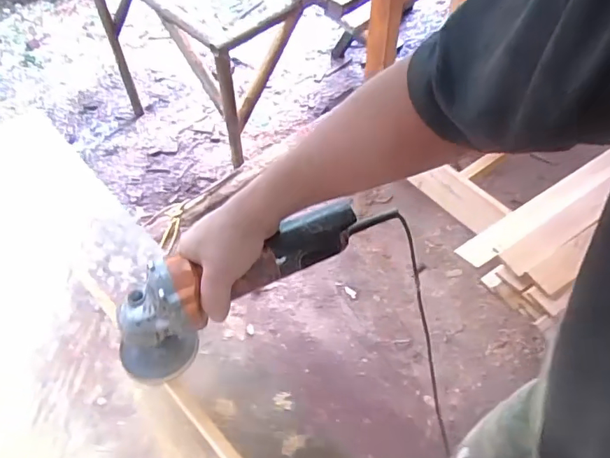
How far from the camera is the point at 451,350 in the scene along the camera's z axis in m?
1.387

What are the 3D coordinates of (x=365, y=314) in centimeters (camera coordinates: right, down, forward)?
(17.7, 25.1, 147.9)

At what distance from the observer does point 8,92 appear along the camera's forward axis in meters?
2.343

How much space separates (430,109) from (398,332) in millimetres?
1139

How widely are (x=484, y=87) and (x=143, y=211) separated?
178.0 cm

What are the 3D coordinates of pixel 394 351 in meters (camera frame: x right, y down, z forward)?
(0.249, 0.340, 1.400)

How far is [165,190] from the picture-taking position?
1.996 meters

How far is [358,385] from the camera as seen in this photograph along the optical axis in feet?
4.443

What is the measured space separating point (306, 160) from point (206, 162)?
5.658 feet

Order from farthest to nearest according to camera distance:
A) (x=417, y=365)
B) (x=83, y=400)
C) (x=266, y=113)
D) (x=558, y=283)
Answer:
(x=266, y=113) → (x=417, y=365) → (x=558, y=283) → (x=83, y=400)

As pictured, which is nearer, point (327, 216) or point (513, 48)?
point (513, 48)

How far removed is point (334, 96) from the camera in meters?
2.295

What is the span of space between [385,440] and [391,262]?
1.741 ft

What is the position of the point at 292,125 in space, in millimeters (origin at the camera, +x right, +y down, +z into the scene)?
(-58, -456, 2196)

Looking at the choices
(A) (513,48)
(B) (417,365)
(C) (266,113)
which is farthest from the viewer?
(C) (266,113)

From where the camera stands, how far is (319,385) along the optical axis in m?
1.355

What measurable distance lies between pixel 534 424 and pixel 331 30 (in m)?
2.402

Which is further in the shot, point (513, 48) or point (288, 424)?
point (288, 424)

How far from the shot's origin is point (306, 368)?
54.60 inches

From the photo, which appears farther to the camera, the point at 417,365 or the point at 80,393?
the point at 417,365

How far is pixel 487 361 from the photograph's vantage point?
4.516ft

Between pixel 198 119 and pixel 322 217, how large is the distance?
1835 mm

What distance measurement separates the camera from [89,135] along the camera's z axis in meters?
2.187
